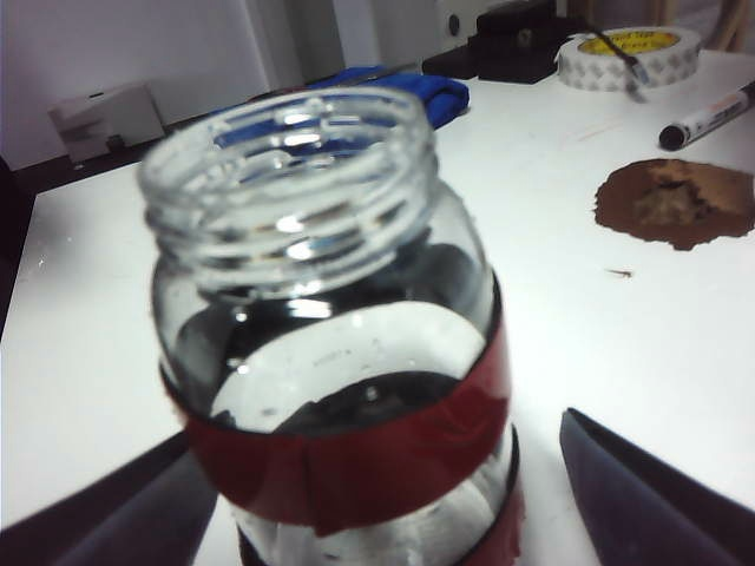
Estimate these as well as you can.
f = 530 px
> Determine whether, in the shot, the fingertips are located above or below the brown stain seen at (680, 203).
Below
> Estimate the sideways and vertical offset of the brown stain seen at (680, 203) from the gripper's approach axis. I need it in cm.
16 centimetres right; 3 centimetres down
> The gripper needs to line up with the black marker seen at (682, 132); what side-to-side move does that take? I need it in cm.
19 centimetres right
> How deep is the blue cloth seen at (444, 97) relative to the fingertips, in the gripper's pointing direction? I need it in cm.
41 centimetres
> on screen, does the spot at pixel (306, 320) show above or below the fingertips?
Above
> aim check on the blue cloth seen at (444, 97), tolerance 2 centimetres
No
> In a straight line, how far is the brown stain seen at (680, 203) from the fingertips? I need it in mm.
269 millimetres
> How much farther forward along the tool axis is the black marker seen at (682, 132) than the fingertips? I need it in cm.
28 centimetres
